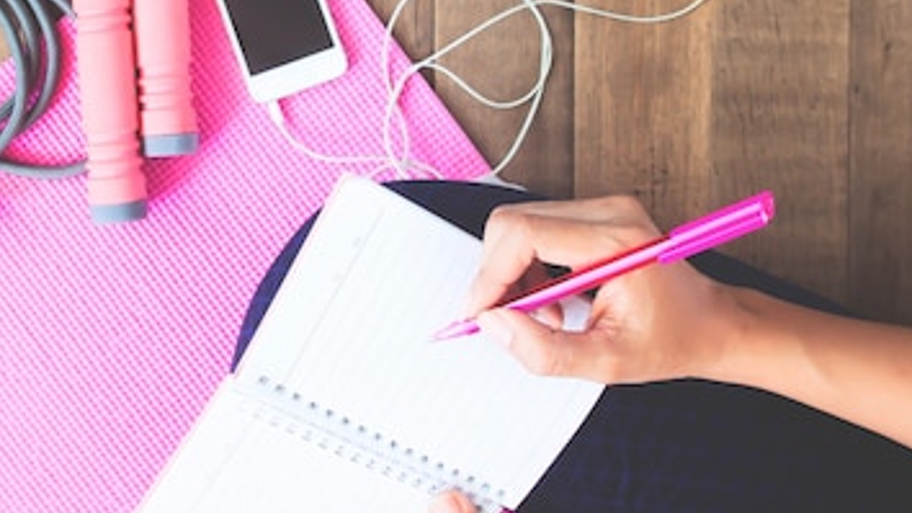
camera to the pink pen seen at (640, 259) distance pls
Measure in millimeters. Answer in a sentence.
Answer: The pink pen seen at (640, 259) sits about 655 mm away.
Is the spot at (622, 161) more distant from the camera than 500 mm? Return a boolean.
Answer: True
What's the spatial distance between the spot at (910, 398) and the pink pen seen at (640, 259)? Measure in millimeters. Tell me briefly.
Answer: 161 mm or so.
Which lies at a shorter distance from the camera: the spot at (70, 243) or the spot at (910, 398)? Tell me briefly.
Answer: Closer: the spot at (910, 398)
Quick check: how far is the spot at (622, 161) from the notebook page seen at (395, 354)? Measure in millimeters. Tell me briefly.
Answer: Roughly 204 mm in a straight line.
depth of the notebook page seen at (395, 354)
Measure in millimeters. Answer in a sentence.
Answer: It's roughly 768 mm from the lens.
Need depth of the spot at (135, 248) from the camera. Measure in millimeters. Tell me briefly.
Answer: Looks like 882 mm.
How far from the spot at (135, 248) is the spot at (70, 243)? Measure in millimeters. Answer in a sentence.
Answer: The distance is about 36 mm.
